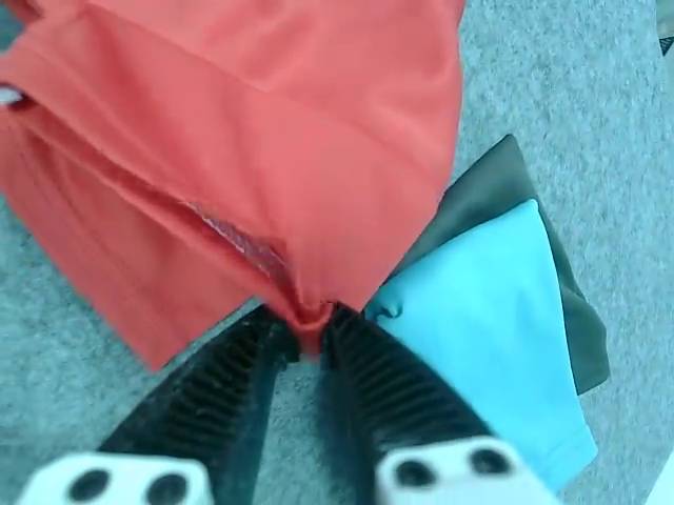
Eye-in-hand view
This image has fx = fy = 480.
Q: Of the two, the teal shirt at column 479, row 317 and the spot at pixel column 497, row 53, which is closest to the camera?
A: The teal shirt at column 479, row 317
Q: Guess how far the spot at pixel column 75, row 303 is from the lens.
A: 17.3 centimeters
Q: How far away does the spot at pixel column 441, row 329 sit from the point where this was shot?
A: 22.0 centimeters
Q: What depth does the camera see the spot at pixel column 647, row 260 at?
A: 40.7 centimeters
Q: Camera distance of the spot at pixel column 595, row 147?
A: 34.8 centimeters
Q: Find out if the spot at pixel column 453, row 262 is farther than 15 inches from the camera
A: No
